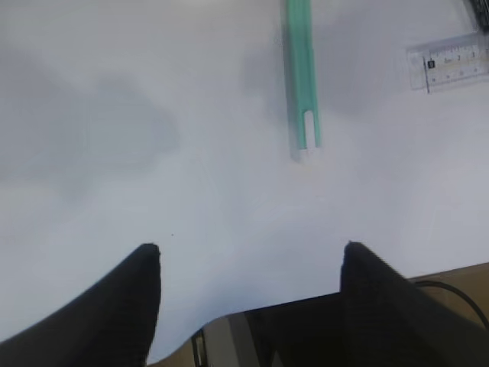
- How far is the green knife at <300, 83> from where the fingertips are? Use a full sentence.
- From the end effector fingertips to the green knife at <300, 83> it is 16.0cm.
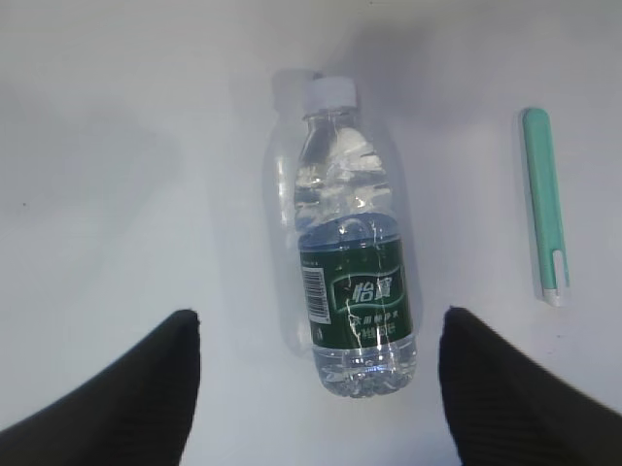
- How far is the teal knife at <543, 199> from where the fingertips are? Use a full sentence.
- From the end effector fingertips to the teal knife at <543, 199> it is 24.5cm.
